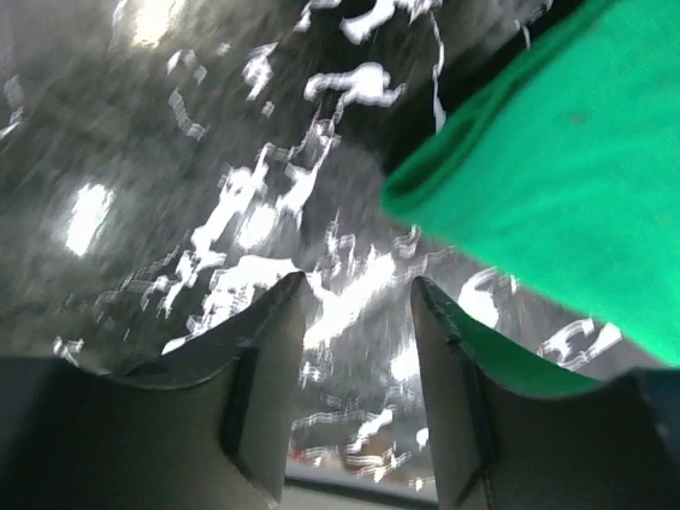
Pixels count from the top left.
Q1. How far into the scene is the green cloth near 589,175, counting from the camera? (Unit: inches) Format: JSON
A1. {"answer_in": 5.1}

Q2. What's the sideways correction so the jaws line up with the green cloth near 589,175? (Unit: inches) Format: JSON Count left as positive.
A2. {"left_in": -2.5}

